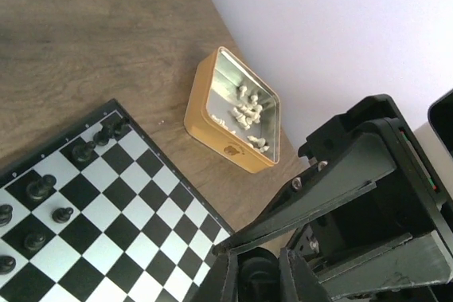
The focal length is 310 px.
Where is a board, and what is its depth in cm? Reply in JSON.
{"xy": [115, 272], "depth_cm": 33.3}
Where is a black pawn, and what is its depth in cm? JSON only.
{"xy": [60, 215], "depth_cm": 30.7}
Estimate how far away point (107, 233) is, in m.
0.341
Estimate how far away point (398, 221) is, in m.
0.135
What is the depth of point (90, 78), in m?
0.413
